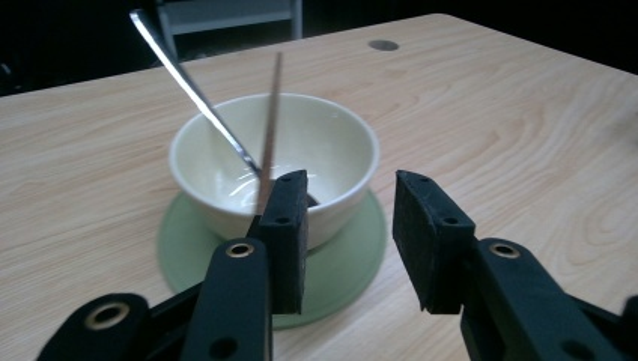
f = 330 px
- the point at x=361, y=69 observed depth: 45.0 centimeters.
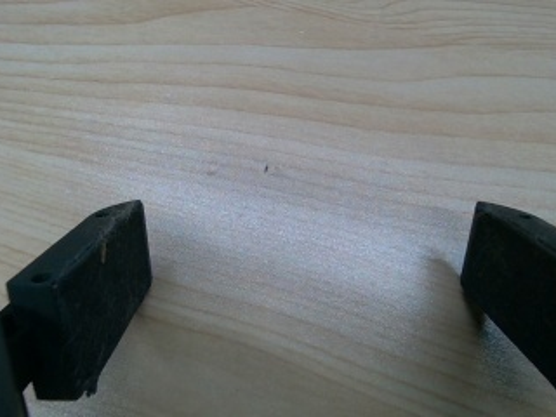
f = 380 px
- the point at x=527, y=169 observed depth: 11.5 centimeters.
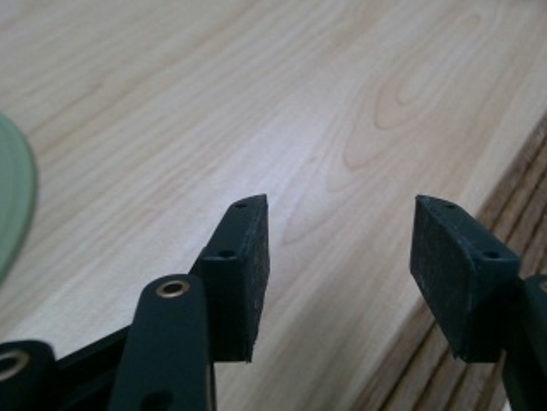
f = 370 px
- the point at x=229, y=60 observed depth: 20.2 centimeters.
